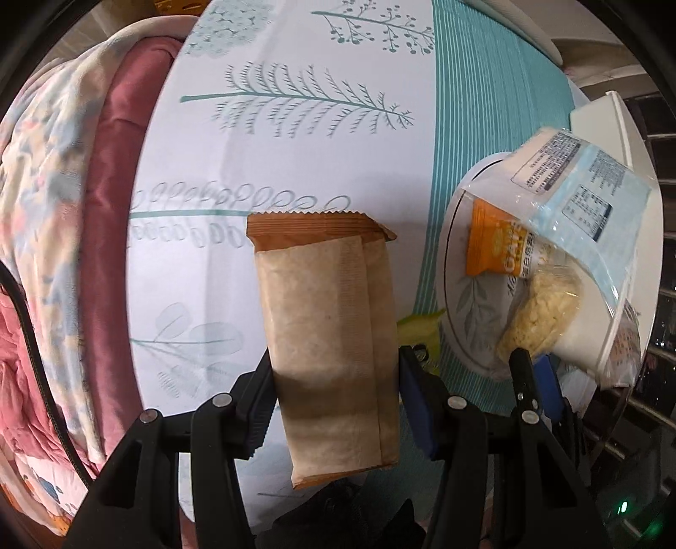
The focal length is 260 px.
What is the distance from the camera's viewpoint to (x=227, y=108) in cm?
13.0

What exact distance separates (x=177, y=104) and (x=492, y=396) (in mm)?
361

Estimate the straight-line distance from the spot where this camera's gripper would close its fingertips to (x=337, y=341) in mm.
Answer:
35

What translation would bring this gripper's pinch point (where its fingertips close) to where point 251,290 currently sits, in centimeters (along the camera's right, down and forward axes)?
(-5.2, -3.3, 2.4)

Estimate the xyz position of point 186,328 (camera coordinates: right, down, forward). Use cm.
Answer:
(-10.0, 2.8, 15.3)

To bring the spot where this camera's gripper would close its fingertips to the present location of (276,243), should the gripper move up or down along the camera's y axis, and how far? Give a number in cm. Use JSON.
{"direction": "up", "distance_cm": 5.1}

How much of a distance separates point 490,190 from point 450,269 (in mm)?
64

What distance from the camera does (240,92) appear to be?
5.08 inches

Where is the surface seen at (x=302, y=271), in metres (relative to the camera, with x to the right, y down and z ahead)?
(-0.013, -0.006, 0.096)

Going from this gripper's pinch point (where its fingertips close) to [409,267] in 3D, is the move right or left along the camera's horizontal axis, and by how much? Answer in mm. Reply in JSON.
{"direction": "right", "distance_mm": 48}

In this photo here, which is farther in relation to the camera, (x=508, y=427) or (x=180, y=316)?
(x=180, y=316)

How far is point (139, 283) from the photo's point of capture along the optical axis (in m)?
0.142

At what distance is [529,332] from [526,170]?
0.120 m

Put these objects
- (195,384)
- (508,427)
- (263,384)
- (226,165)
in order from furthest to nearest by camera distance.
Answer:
(195,384) > (226,165) > (263,384) > (508,427)

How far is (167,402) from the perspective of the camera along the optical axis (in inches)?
6.27

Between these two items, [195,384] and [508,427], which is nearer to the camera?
[508,427]

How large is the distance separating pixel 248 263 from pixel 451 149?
16.0 centimetres

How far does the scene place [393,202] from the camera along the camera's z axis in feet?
0.517

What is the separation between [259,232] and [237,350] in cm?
9.5

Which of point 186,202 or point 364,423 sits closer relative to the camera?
point 364,423

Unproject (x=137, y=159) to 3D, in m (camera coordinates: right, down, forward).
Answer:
(-0.140, -0.090, 0.127)

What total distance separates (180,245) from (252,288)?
0.056 meters

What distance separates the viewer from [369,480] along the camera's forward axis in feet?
0.657

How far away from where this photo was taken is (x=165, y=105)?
12.1 centimetres

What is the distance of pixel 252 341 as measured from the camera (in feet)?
0.526

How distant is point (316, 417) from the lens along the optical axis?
3.92 inches

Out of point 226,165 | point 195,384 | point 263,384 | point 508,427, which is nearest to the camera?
point 508,427
